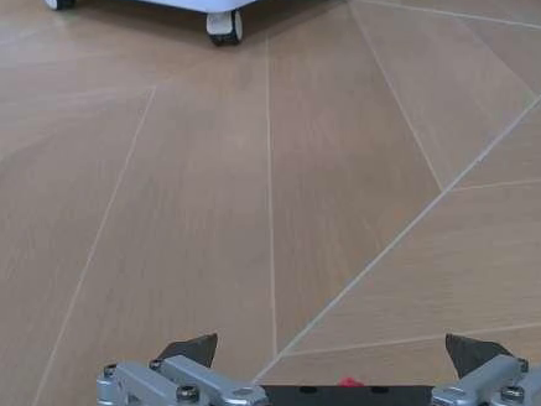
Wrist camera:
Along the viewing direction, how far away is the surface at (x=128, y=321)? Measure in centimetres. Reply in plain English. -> Its depth is about 32.6 cm.
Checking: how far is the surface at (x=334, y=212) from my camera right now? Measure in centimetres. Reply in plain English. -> I'd estimate 38.6 cm.
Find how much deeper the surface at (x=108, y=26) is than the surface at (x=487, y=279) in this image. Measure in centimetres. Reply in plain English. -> Depth difference is 55.5 cm.
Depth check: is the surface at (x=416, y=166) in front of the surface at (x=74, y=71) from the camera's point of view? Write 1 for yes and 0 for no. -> 1
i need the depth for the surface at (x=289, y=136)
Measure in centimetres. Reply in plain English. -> I'd say 49.4 cm.
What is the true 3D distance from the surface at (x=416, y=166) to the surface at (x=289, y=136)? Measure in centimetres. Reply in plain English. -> Just about 13.5 cm.
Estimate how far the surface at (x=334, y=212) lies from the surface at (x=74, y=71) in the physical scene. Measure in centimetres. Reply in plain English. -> Looks like 50.0 cm.
